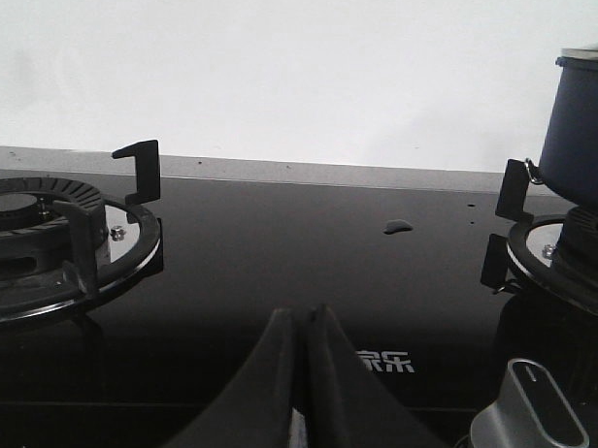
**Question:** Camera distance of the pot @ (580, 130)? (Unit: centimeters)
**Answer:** 28.3

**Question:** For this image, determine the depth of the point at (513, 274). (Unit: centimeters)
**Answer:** 34.2

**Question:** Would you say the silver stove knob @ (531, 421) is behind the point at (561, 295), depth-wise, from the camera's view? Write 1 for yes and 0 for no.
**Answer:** 0

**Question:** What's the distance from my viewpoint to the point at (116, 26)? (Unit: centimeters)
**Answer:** 50.8

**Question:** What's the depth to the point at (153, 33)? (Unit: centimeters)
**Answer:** 51.1

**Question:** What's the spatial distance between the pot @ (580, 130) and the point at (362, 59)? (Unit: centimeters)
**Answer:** 29.2

